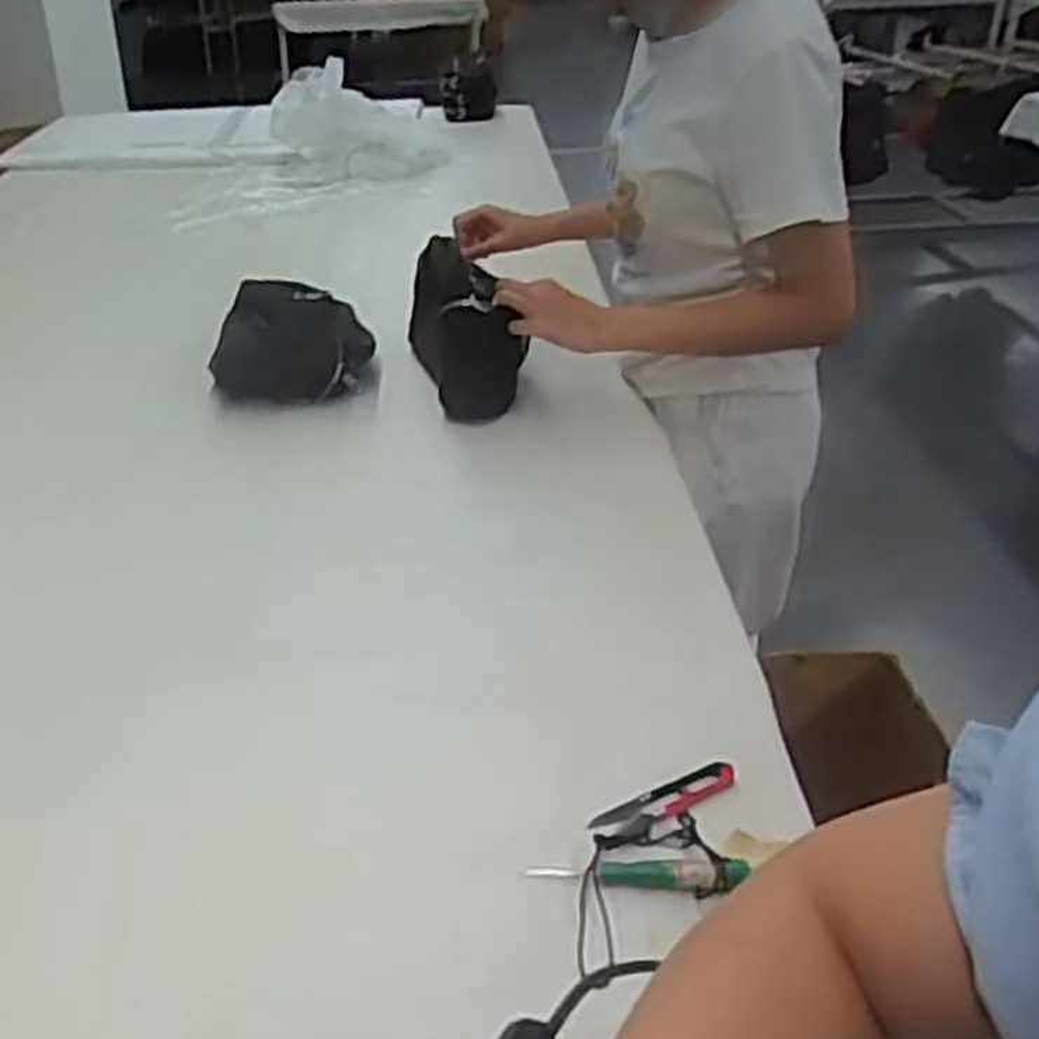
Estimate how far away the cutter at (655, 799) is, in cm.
68.9
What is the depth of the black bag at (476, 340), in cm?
129.1
